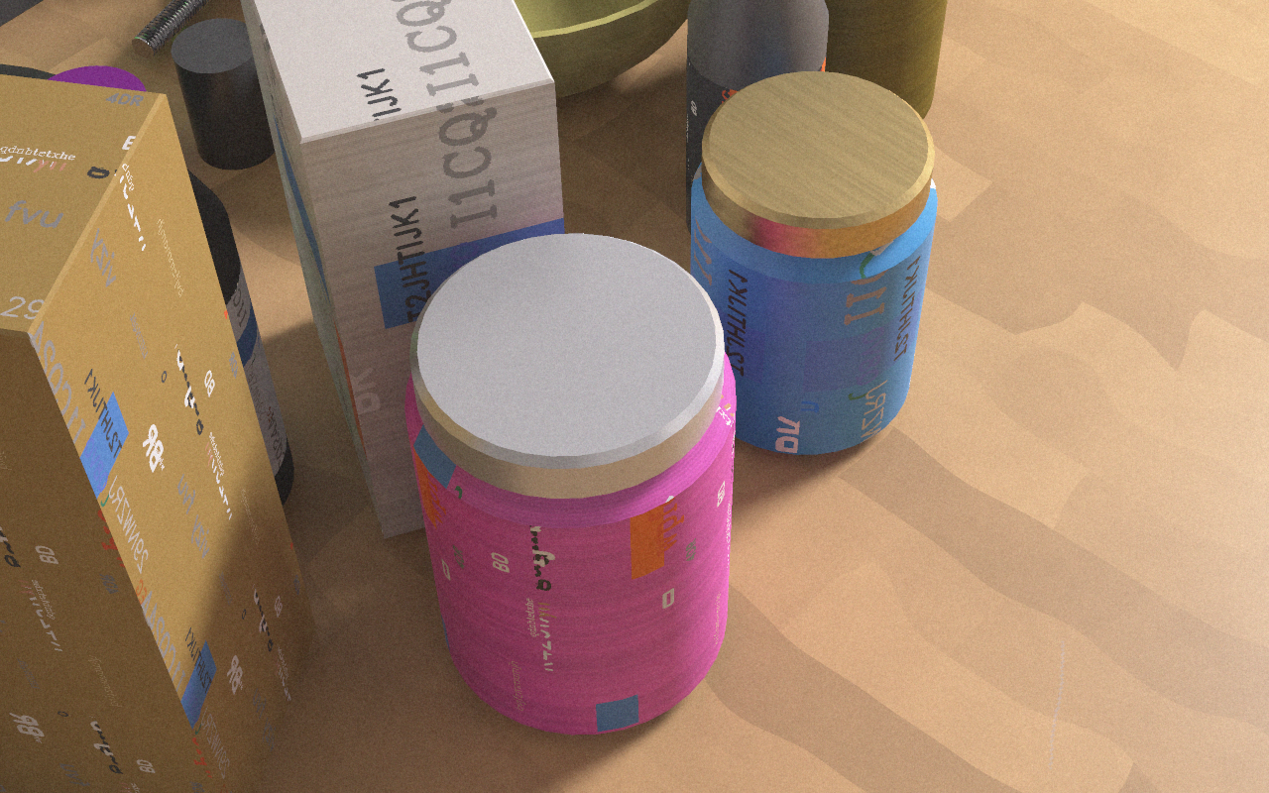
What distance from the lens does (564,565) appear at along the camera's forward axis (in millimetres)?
419

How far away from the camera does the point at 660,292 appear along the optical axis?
427mm

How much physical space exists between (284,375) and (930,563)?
0.699 feet

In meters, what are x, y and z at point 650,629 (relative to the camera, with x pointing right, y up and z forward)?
(0.004, -0.059, 0.449)

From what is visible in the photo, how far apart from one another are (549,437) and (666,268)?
0.193 feet

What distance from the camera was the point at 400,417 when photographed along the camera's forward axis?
491 mm

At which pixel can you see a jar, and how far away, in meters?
[815, 254], 0.478 meters

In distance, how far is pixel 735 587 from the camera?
1.695 feet

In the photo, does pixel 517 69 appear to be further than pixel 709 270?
No

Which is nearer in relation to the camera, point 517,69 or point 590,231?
point 517,69

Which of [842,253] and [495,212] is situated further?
[842,253]

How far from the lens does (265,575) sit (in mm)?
458

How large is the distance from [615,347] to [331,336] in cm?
12.2

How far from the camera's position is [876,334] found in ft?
1.658

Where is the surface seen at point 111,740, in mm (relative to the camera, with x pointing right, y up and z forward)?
(-128, -84, 435)

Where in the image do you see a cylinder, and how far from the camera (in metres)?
(222, 94), 0.608 metres

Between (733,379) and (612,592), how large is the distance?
0.059 meters

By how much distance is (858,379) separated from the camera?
0.517m

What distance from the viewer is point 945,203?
0.618 meters
